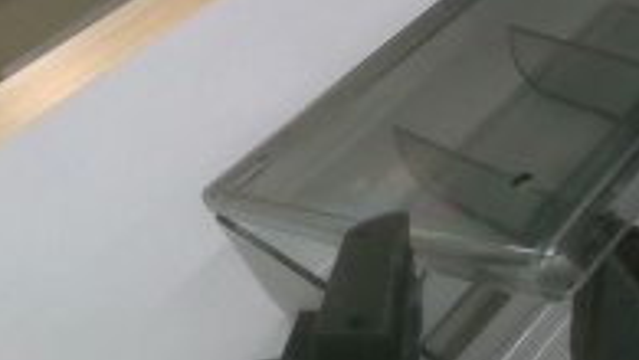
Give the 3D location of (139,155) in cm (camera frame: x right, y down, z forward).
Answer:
(-7.1, -0.9, 30.2)

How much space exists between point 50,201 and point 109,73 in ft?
0.28

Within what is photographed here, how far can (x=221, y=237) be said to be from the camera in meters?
0.25

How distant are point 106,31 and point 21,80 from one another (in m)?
0.06

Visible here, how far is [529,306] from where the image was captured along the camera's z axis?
186 millimetres

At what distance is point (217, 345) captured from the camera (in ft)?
0.70

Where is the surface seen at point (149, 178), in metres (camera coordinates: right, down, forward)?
(-0.064, 0.000, 0.288)

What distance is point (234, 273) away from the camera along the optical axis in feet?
0.77

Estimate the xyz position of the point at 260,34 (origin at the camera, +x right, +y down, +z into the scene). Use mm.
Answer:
(-26, -67, 344)

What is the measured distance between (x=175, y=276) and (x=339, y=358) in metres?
0.18

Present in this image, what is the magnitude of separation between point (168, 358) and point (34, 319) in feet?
0.19

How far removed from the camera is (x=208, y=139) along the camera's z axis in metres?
0.30

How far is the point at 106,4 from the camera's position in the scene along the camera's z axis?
5.183 feet

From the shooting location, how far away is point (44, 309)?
252 mm

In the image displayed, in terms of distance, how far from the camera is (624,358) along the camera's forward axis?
0.250 feet

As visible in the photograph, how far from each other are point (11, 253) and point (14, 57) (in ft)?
4.32

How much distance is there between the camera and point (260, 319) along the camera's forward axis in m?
0.22

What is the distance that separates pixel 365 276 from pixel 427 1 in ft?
0.83
